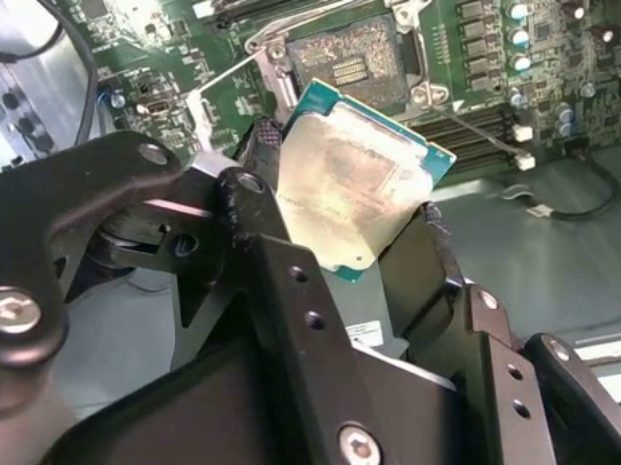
Seen from the camera, the surface at (x=273, y=274) lies at a depth of 8.3cm.
The segment joining the cpu @ (x=350, y=190) and the surface at (x=250, y=107) has a length of 18.2cm.
The estimated distance from the surface at (x=477, y=408) to the surface at (x=590, y=353) is 15.6cm.
The cpu @ (x=350, y=190) has a depth from the camera of 14.4cm.
Measured point to point, the surface at (x=424, y=79) and the surface at (x=273, y=274) are 23.9cm apart.
The range from the camera to the surface at (x=590, y=353) is 21.3cm.
Out of the surface at (x=477, y=408) and the surface at (x=250, y=107), the one further from the camera is the surface at (x=250, y=107).
